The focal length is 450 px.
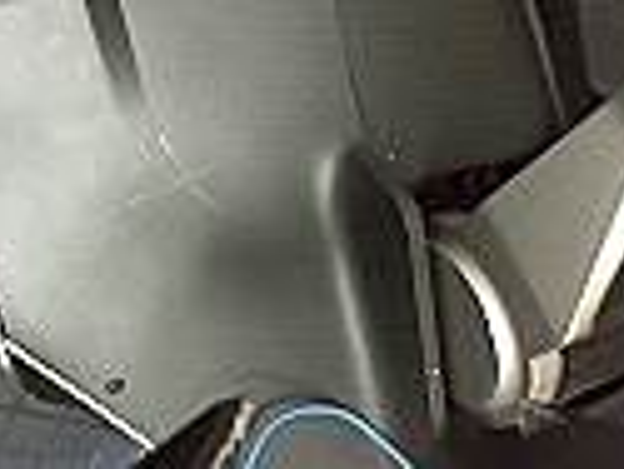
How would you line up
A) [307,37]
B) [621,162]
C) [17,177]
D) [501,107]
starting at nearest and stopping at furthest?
1. [621,162]
2. [17,177]
3. [307,37]
4. [501,107]

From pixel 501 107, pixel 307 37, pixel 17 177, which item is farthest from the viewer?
pixel 501 107

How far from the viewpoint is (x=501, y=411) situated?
0.242 metres

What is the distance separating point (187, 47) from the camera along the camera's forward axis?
25.1 cm

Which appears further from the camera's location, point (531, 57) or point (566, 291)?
point (531, 57)

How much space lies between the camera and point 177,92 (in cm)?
24.9

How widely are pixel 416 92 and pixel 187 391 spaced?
26.3 centimetres

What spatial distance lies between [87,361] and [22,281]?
0.053 meters

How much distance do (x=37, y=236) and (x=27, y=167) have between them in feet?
0.117

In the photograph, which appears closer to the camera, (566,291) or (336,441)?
(566,291)

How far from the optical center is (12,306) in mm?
224

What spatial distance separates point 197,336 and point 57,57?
16.4 centimetres

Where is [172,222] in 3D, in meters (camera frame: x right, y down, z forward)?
(-0.078, -0.007, 0.248)

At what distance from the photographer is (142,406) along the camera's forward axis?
24.6 cm

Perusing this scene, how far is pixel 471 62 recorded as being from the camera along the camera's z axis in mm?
354

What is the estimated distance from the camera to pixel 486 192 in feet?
1.160

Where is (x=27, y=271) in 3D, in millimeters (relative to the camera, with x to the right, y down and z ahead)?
(-145, 19, 225)

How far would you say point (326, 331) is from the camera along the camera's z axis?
10.87 inches

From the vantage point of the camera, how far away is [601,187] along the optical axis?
17.9 centimetres

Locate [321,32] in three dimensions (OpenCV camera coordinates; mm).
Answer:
(6, -125, 279)

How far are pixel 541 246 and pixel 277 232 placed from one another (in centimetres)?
14.0

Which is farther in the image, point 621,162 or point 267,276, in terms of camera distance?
point 267,276

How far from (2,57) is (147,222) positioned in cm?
10.4
